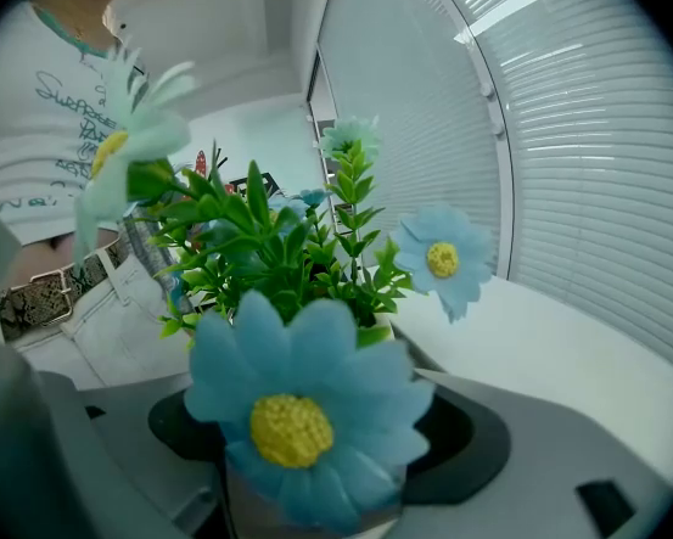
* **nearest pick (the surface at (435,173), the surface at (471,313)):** the surface at (471,313)
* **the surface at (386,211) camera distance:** 97 centimetres
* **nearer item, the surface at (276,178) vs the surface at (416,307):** the surface at (416,307)
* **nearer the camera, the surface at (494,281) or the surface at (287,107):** the surface at (494,281)
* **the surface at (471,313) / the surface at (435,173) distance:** 52 centimetres
